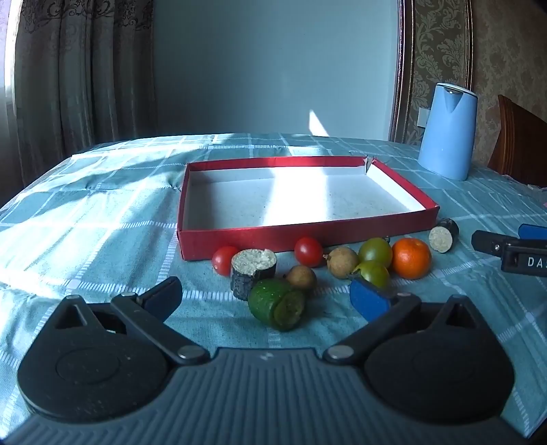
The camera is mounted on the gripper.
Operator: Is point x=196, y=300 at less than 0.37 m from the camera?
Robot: yep
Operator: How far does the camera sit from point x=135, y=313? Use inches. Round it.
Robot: about 3 in
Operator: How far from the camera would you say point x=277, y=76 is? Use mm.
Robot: about 1070 mm
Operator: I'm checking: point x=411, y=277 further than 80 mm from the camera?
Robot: yep
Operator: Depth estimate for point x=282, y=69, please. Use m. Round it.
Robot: about 1.05 m
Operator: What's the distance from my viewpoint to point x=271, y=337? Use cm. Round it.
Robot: about 15 cm
